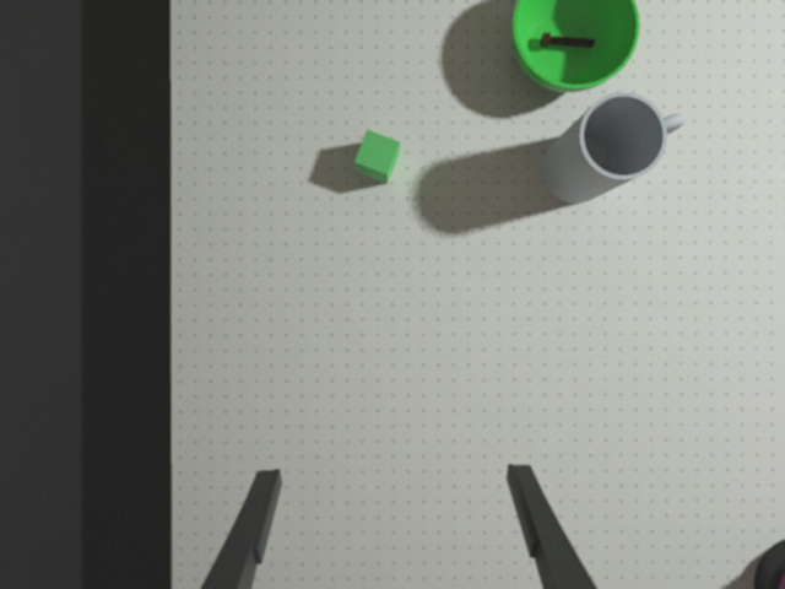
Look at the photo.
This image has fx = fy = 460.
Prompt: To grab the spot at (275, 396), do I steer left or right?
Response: Left

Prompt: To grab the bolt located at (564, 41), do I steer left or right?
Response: Right

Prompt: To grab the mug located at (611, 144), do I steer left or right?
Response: Right

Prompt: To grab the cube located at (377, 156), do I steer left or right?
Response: Left

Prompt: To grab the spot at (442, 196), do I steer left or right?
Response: Right

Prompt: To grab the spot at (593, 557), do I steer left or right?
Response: Right

